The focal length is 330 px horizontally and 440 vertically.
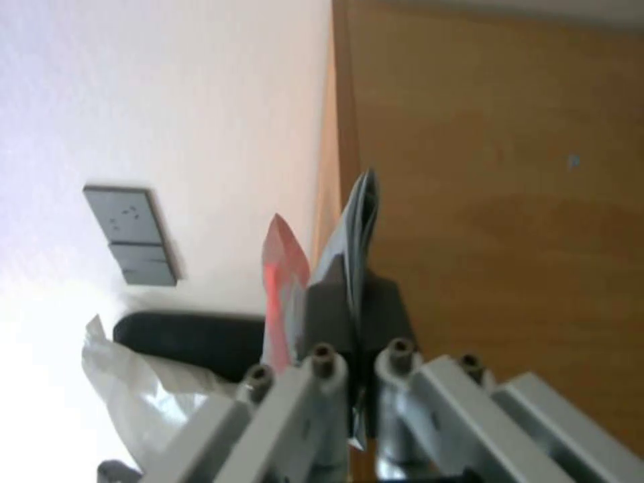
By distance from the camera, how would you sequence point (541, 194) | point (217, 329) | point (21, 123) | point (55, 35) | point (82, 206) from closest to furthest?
point (541, 194), point (55, 35), point (21, 123), point (82, 206), point (217, 329)

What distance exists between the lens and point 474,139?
0.209 m

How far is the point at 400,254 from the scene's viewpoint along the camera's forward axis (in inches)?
6.22

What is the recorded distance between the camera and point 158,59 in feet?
1.105

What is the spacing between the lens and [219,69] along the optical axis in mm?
344

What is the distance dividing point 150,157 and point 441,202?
37.3cm

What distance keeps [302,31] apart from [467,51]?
15.4 centimetres

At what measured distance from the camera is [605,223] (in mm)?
183

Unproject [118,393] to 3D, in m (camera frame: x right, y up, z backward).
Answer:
(-0.371, -0.213, -0.587)

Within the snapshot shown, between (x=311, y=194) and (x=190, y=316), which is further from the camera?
(x=190, y=316)

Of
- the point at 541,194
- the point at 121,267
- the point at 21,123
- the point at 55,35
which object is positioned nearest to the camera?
the point at 541,194

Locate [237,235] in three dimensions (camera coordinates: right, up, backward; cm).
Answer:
(-13.1, 0.4, -50.4)

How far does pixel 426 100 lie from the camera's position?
22.5 centimetres

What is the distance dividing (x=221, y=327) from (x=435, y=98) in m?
0.537

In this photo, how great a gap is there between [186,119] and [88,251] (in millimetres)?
287

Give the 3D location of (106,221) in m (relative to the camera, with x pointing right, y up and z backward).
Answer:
(-0.318, 0.018, -0.479)

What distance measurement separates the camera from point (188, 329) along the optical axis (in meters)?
0.632

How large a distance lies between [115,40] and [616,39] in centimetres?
48.3

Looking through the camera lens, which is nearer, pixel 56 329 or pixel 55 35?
pixel 55 35

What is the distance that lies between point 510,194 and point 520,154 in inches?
1.28

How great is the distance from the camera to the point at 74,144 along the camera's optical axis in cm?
40.0

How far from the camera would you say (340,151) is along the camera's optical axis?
0.191 metres

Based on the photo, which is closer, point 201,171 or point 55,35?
point 55,35
